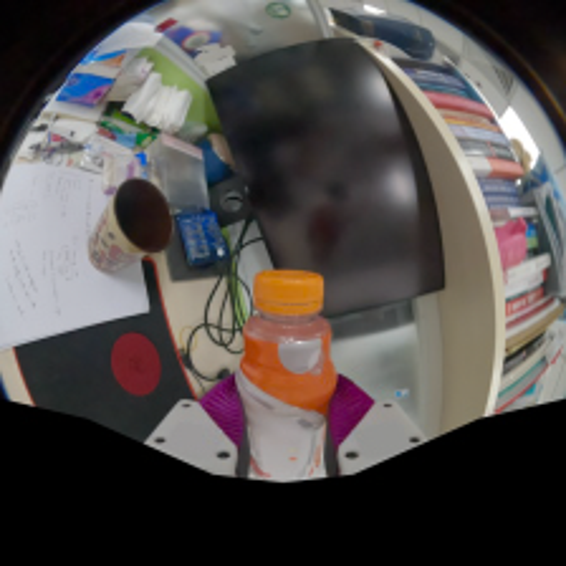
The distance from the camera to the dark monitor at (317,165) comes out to 32.7 cm.
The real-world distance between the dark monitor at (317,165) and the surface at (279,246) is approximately 15.8 cm.
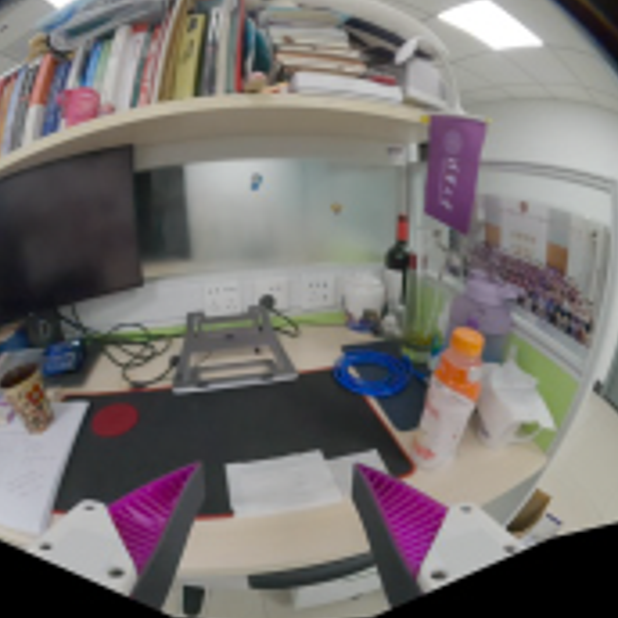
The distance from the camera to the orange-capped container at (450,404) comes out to 32.5 cm.
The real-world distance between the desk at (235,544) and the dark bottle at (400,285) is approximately 65.7 cm.
